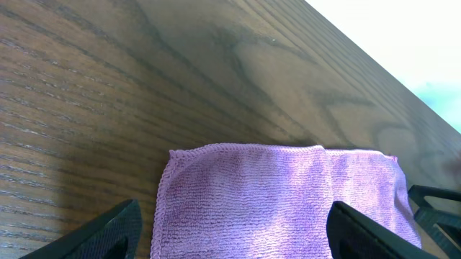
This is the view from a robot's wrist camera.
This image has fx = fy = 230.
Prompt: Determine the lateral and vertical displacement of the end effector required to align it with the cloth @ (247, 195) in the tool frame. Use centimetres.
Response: right: 1.1cm, down: 3.9cm

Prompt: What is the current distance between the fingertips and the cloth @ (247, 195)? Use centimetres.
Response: 6.7cm

